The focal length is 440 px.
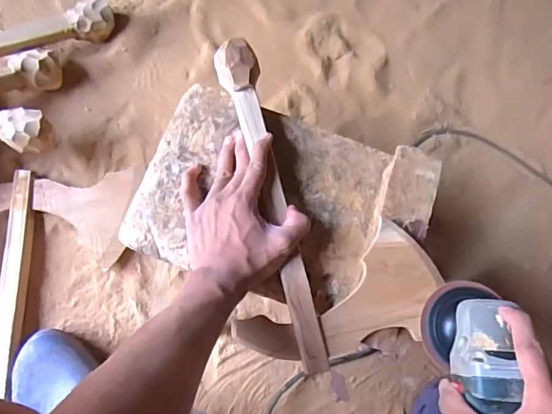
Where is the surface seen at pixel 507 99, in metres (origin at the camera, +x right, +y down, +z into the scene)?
(0.394, -0.183, 0.756)

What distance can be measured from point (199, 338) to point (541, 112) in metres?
0.703

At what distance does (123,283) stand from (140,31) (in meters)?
0.382

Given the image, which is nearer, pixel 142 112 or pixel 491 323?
pixel 491 323

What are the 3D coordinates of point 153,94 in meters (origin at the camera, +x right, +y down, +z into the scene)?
(-0.189, -0.175, 0.687)

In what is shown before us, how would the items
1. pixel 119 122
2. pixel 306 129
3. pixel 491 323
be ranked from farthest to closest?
pixel 119 122 > pixel 306 129 > pixel 491 323

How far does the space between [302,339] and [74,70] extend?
20.57 inches

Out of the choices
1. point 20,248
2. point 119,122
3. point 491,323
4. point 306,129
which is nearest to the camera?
point 491,323

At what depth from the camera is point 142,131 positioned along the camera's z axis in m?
0.673

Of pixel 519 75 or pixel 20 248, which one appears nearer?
pixel 20 248

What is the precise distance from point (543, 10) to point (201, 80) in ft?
2.034

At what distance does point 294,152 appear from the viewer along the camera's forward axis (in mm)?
530

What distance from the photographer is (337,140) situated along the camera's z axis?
54.2cm

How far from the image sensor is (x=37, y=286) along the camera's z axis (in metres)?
0.619

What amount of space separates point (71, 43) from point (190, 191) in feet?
1.191

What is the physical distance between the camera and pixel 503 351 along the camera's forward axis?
14.67 inches

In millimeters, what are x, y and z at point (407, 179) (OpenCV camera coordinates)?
(157, -32, 529)

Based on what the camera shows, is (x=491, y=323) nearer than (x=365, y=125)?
Yes

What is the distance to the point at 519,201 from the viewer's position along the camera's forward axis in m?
0.727

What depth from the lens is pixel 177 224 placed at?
494mm

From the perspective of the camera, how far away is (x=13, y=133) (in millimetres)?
558

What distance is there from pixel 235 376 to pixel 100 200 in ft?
1.026

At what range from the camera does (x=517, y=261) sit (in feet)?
2.321
